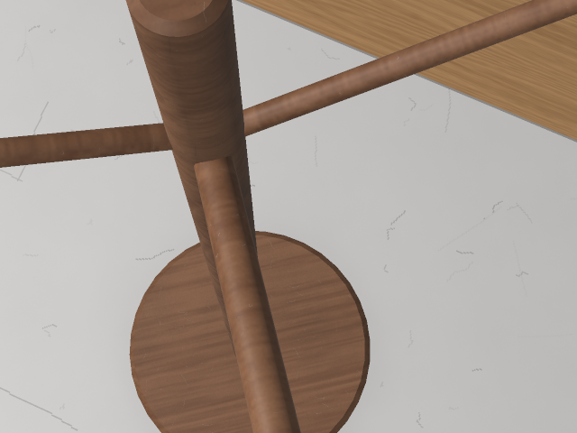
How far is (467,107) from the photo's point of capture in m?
0.669

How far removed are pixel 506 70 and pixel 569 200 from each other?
891 mm

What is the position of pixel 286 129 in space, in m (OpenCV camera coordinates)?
(-0.001, -0.049, 0.666)

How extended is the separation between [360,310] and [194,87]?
1.374 feet

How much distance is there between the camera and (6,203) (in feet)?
2.149

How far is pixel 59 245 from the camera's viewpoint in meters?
0.649

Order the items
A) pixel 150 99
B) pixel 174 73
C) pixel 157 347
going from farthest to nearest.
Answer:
pixel 150 99, pixel 157 347, pixel 174 73

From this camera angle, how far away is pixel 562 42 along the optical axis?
1531mm

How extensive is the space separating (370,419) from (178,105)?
42.2cm

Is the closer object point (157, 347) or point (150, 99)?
point (157, 347)

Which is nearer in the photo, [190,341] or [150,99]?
[190,341]

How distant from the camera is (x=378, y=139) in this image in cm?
66.5

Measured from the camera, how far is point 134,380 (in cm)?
62.0

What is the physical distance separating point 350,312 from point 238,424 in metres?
0.082

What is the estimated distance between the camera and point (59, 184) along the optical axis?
25.89 inches

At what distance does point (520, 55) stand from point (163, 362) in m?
1.016

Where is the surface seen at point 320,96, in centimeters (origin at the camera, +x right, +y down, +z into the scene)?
(0.7, -2.7, 26.4)

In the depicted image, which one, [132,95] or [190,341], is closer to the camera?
[190,341]

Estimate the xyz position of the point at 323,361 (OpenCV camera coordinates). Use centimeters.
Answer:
(1.8, 7.5, 62.1)

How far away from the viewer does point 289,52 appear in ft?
2.221

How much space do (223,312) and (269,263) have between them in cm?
15.1

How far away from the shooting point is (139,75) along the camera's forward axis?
26.51 inches

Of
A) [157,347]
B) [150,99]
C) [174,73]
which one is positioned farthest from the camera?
[150,99]
